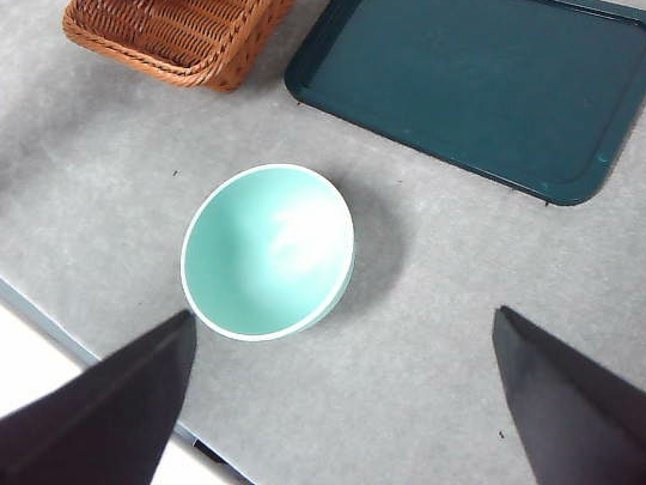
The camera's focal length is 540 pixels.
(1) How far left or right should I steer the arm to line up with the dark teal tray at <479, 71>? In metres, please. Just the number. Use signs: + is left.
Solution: -0.104
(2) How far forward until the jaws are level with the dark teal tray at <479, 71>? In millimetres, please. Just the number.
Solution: 320
